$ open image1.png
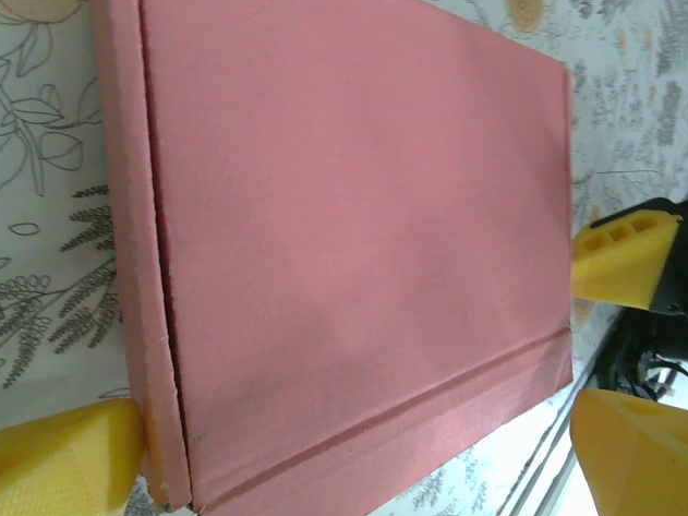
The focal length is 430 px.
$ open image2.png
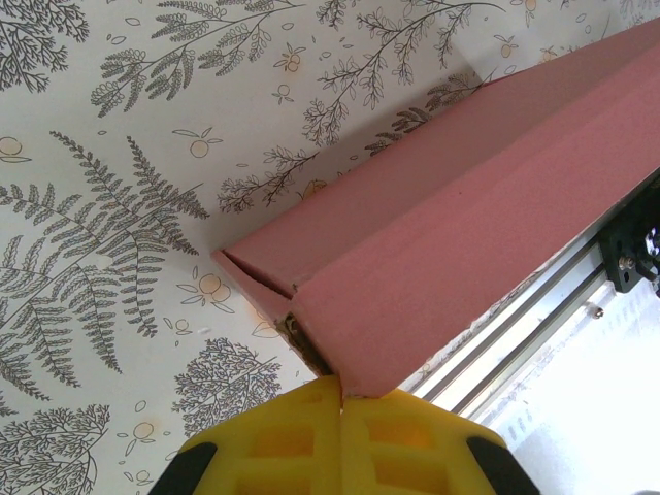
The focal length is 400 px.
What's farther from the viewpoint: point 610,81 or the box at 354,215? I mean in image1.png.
point 610,81
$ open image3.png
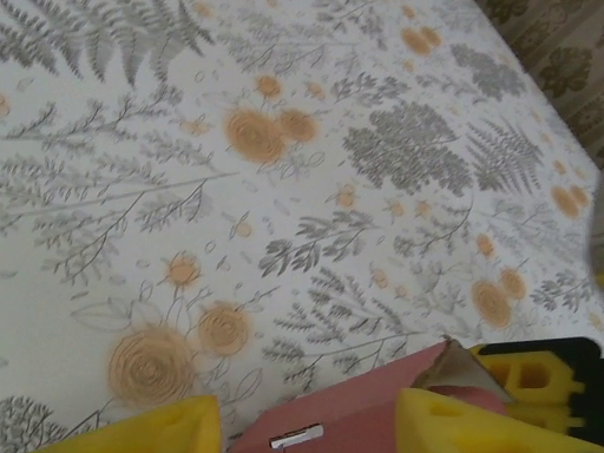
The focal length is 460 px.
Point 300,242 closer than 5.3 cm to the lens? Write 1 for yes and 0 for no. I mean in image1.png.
0
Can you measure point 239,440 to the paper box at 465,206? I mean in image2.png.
7.4 cm
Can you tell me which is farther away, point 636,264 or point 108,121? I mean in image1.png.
point 636,264
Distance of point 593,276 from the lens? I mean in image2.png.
35.3 cm
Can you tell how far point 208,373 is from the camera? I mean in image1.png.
10.3 cm
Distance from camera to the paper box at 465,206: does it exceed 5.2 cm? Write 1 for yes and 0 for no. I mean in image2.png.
1
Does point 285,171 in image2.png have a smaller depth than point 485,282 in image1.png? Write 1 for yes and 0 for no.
0
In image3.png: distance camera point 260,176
30.5 cm
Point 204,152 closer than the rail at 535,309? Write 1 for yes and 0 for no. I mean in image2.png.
1
